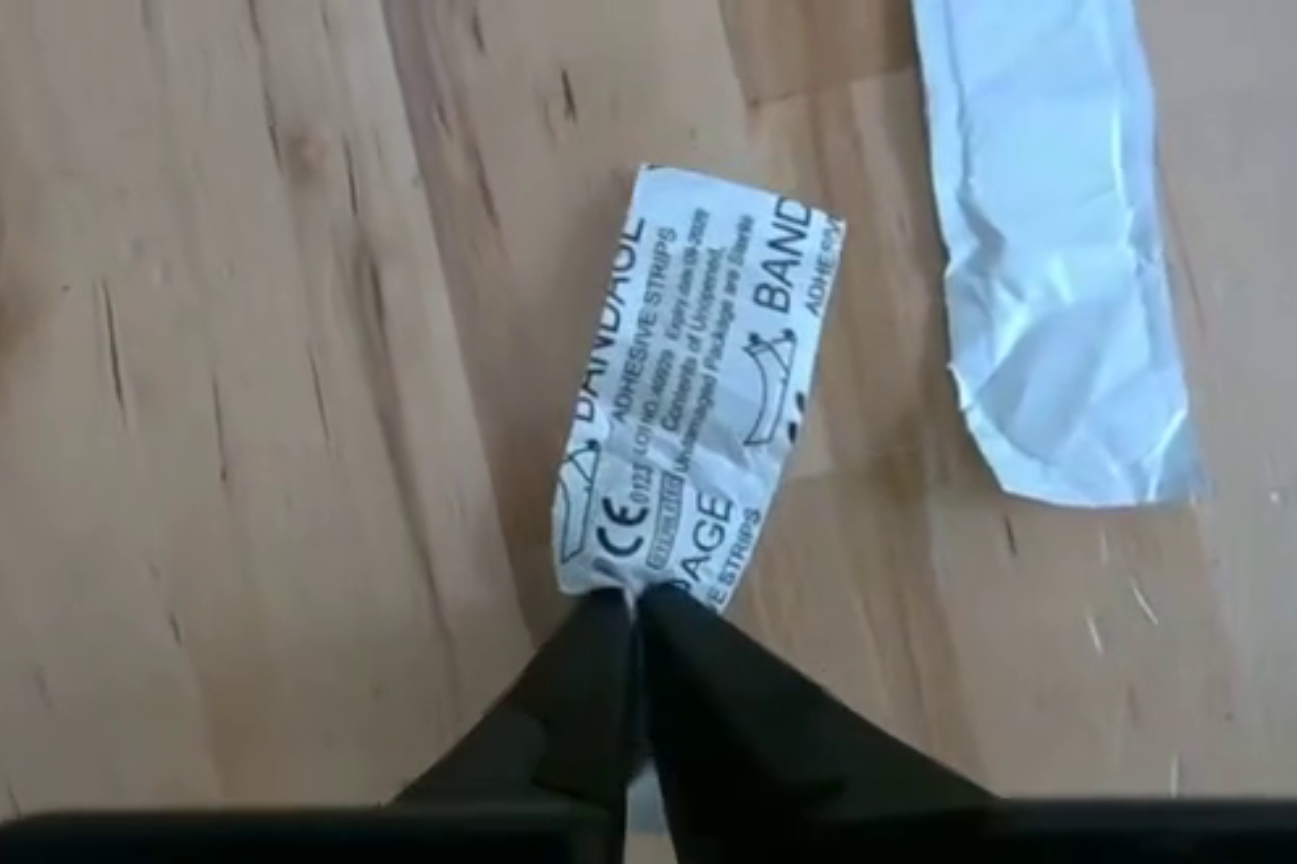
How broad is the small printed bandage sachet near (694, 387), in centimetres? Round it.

Maybe 2 cm.

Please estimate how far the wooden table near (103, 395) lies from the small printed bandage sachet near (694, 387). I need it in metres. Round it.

Roughly 0.06 m.

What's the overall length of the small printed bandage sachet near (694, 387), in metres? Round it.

0.04 m, roughly.

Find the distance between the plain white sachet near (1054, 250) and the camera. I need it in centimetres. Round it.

That's 8 cm.

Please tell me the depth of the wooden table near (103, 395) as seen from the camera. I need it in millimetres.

Around 83 mm.

